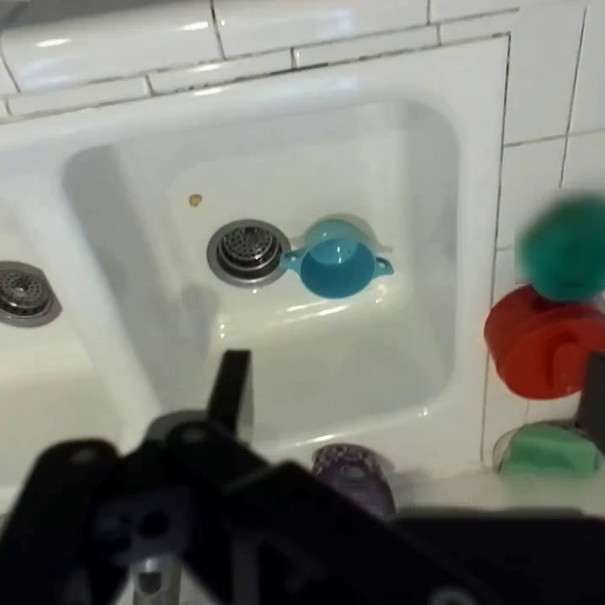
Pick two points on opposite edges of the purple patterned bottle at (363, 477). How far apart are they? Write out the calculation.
True size ≈ 10.5 cm
Opposite edges: (319, 448), (392, 496)
Apparent size = √((392 - 319)² + (496 - 448)²) = 87 px
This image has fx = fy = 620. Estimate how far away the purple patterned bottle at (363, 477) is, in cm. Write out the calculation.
Distance = focal length · true size / apparent size = 620 · 10.5 / 87 = 74.8 cm
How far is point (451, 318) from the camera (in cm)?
69.3
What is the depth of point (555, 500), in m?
0.790
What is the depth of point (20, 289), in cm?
81.8
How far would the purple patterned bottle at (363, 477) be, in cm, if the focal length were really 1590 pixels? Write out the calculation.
Distance = focal length · true size / apparent size = 1590 · 10.5 / 87 = 191.9 cm
